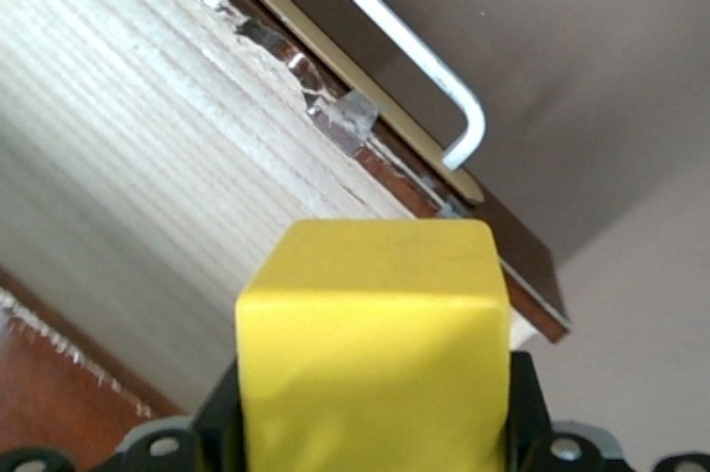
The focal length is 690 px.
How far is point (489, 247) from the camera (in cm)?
14.9
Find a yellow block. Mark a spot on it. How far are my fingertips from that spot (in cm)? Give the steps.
Where the fingertips would meet: at (387, 388), depth ~ 16.4 cm
Yellow block: at (371, 320), depth ~ 12.1 cm
Forward = object depth - fingertip depth = 12.1 - 16.4 = -4.3 cm
Right of the fingertips ~ 0.0 cm
Down from the fingertips ~ -2.8 cm
Total distance = sqrt(forward**2 + right**2 + down**2) = sqrt((-4.3)**2 + 0.0**2 + (-2.8)**2) = 5.1 cm
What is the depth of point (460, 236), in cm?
15.6
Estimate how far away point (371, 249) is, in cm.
14.7
